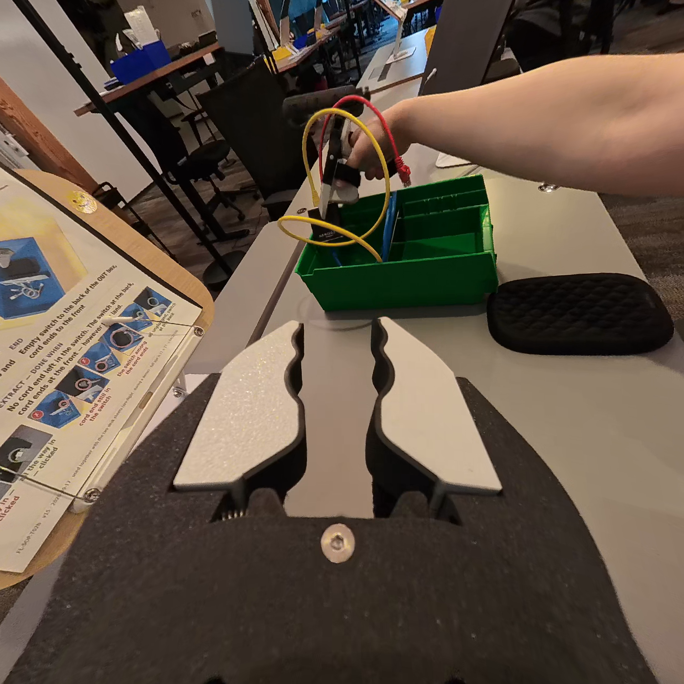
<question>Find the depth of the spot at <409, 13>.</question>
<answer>Roughly 284.8 cm</answer>
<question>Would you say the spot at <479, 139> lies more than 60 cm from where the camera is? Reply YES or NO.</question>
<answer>NO</answer>
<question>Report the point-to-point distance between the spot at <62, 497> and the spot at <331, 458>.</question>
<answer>Roughly 25.3 cm</answer>
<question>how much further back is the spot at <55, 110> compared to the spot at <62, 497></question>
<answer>Roughly 340.2 cm</answer>
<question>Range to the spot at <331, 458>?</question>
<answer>Roughly 35.7 cm</answer>
